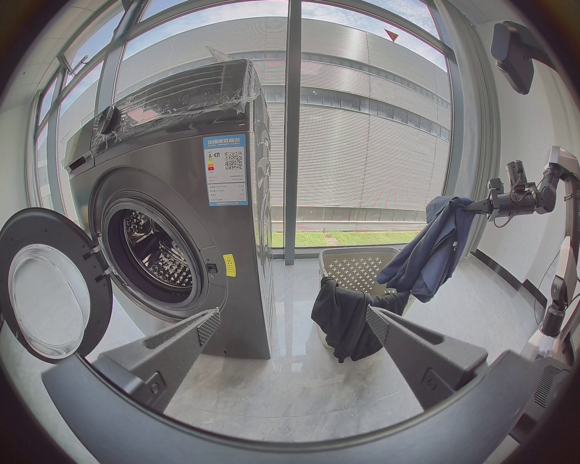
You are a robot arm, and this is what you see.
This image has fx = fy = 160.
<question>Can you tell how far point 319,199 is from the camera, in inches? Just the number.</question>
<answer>42.2</answer>
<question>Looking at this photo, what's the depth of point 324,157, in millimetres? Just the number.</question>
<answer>951</answer>
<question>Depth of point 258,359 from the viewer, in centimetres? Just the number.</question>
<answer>50.5</answer>
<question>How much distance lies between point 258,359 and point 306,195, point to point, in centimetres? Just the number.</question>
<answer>95.9</answer>
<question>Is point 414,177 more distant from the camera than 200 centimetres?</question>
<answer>no</answer>
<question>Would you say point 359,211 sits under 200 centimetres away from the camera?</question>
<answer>yes</answer>
